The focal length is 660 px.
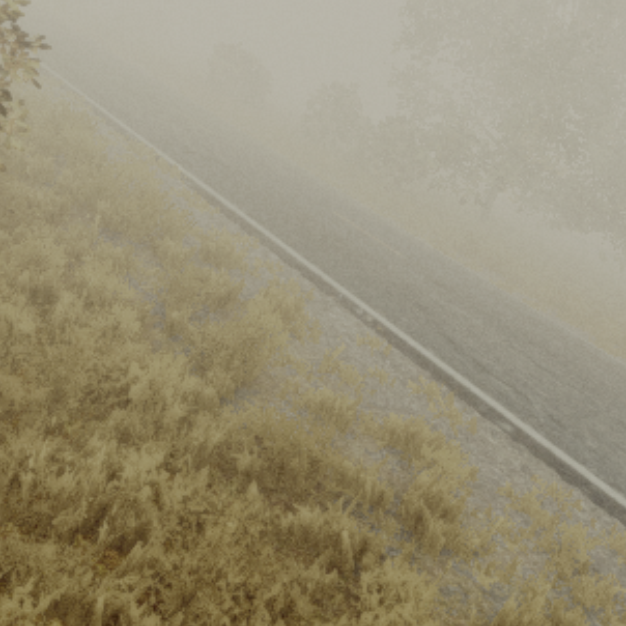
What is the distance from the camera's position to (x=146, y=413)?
17.2ft

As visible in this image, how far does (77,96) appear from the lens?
15.2m

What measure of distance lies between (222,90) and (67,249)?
2714 centimetres

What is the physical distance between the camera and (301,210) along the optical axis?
13.6 metres

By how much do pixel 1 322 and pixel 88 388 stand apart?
80cm

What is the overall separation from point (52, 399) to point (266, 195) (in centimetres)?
904

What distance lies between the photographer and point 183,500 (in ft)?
15.2

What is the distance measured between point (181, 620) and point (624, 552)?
14.6 ft

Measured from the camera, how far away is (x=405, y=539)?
5.25m

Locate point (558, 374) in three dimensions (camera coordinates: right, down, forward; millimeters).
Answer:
(3856, 906, 10359)

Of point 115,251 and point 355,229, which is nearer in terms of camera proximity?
point 115,251

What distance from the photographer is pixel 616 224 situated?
24.4 m

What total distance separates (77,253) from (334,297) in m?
3.68

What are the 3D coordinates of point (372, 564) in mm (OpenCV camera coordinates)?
(392, 1517, 4456)

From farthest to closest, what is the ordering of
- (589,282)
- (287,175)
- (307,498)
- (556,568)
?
(589,282)
(287,175)
(556,568)
(307,498)

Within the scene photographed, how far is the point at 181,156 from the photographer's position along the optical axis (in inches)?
544

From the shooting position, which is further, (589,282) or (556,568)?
(589,282)

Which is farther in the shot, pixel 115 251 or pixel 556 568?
pixel 115 251

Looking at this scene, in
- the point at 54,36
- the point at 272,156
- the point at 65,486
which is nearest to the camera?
the point at 65,486

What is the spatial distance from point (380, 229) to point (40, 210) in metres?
9.40

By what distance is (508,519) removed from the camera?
616 centimetres

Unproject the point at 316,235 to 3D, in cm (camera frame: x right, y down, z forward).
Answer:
(8, -149, 1223)

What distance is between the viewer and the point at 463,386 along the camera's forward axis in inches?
331
